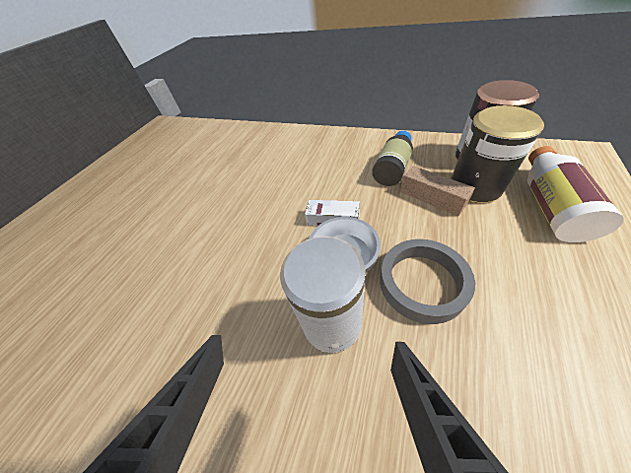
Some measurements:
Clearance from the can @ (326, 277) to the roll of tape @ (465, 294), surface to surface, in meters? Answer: 0.04
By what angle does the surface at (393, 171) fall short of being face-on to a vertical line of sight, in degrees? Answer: 90
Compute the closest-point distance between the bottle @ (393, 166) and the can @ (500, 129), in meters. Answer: 0.07
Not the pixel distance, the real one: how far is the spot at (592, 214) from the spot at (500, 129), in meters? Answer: 0.13
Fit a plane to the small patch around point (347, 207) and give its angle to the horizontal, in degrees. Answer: 0
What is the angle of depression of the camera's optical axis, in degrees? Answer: 51
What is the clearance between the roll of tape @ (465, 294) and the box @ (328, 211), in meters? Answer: 0.07
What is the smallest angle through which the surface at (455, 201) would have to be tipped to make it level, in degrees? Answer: 89
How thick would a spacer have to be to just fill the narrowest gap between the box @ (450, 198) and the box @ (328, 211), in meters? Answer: 0.08
